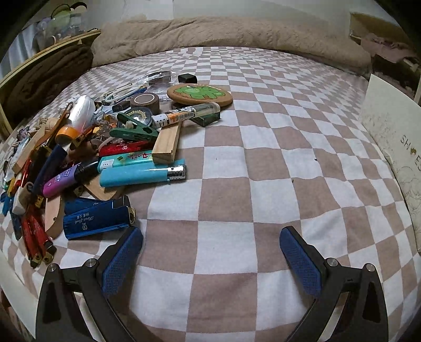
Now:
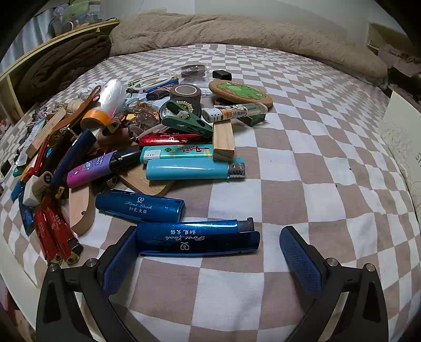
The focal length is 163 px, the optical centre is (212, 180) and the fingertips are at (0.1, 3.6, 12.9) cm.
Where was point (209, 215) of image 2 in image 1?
[148, 216]
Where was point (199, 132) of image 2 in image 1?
[146, 139]
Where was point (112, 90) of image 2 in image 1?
[81, 107]
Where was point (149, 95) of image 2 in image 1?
[114, 107]
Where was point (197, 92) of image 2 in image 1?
[154, 100]
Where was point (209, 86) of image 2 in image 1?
[167, 92]
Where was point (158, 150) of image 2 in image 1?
[112, 159]
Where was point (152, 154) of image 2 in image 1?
[107, 164]
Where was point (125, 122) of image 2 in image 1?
[91, 136]
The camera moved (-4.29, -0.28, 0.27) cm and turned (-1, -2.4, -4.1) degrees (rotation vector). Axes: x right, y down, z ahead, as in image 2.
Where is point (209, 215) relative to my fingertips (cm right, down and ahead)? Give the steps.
Match in image 1: (148, 216)
Lens distortion: too large to triangulate
Depth: about 11.3 cm
Right of the camera = (x - centre x) * depth / focal length = (209 - 212) * 11.3 / 163 = -0.2 cm
Down from the camera = (y - centre y) * depth / focal length = (215 - 180) * 11.3 / 163 = 2.4 cm
From the fingertips = (right, down, depth) - fingertips = (-0.2, 2.4, 11.3) - (0.1, 3.6, 12.9) = (-0.3, -1.2, -1.6) cm
Is that point where the fingertips would close? maybe
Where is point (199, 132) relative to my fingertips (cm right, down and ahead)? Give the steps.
Match in image 1: (146, 139)
Lens distortion: too large to triangulate
Depth: about 14.6 cm
Right of the camera: about -1.2 cm
Down from the camera: about -4.5 cm
From the fingertips = (right, down, depth) - fingertips = (-1.2, -4.5, 14.6) - (0.1, 3.6, 12.9) = (-1.3, -8.1, 1.7) cm
Is that point where the fingertips would close? no
